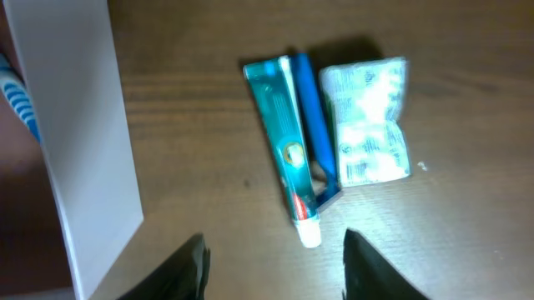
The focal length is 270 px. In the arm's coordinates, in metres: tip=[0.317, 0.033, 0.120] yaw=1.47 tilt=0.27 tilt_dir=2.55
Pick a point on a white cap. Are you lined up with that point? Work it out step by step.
White cap: pixel (309, 229)
Going straight down, the gripper lands at: (245, 162)
Offset right in the picture ≈ 0.048 m
Offset up in the picture ≈ -0.050 m
Picture right, in the arm's axes = (cos(yaw), sin(yaw)) = (cos(1.47), sin(1.47)) = (0.101, 0.995)
Picture up, in the arm's axes = (-sin(yaw), cos(yaw)) = (-0.995, 0.101)
Move = offset right × picture right + offset up × picture up = 0.048 × (0.101, 0.995) + (-0.050) × (-0.995, 0.101) = (0.055, 0.043) m
Target = tip + move = (0.317, 0.033) + (0.055, 0.043) = (0.372, 0.076) m
Distance to move = √(0.055² + 0.043²) = 0.070 m
Lined up (within 0.02 m)? 0.070 ≥ 0.02, so no
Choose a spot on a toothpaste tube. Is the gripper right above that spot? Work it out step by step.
Toothpaste tube: pixel (268, 74)
Going straight down, the gripper lands at: (245, 162)
Offset right in the picture ≈ 0.017 m
Offset up in the picture ≈ 0.068 m
Picture right, in the arm's axes = (cos(yaw), sin(yaw)) = (cos(1.47), sin(1.47)) = (0.101, 0.995)
Picture up, in the arm's axes = (-sin(yaw), cos(yaw)) = (-0.995, 0.101)
Move = offset right × picture right + offset up × picture up = 0.017 × (0.101, 0.995) + 0.068 × (-0.995, 0.101) = (-0.066, 0.024) m
Target = tip + move = (0.317, 0.033) + (-0.066, 0.024) = (0.251, 0.057) m
Distance to move = √((-0.066)² + 0.024²) = 0.070 m
Lined up (within 0.02 m)? 0.070 ≥ 0.02, so no
